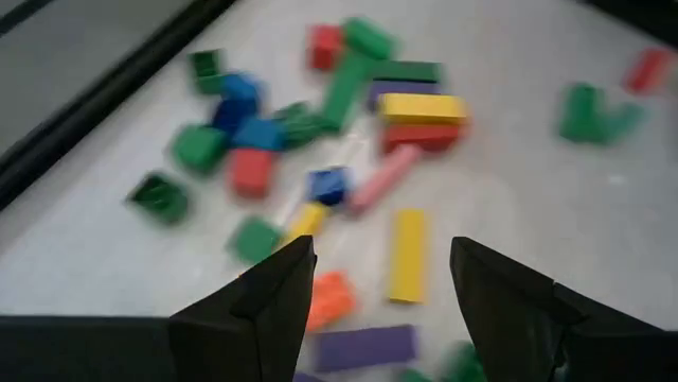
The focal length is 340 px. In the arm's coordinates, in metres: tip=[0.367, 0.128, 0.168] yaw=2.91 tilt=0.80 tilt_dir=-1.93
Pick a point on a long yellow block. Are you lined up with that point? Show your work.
Long yellow block: at (408, 255)
Going straight down, the gripper lands at: (329, 312)
Offset right in the image ~ 0.063 m
Offset up in the image ~ 0.046 m
Image right, in the arm's axes = (cos(yaw), sin(yaw)) = (cos(2.91), sin(2.91)) = (-0.973, 0.230)
Image up, in the arm's axes = (-sin(yaw), cos(yaw)) = (-0.230, -0.973)
Move = offset right * image right + offset up * image up = 0.063 * (-0.973, 0.230) + 0.046 * (-0.230, -0.973) = (-0.072, -0.030) m
New position = tip + move = (0.367, 0.128) + (-0.072, -0.030) = (0.295, 0.098) m
Distance to move = sqrt((-0.072)**2 + (-0.030)**2) = 0.078 m
Lined up (within 0.02 m)? 0.078 >= 0.02, so no
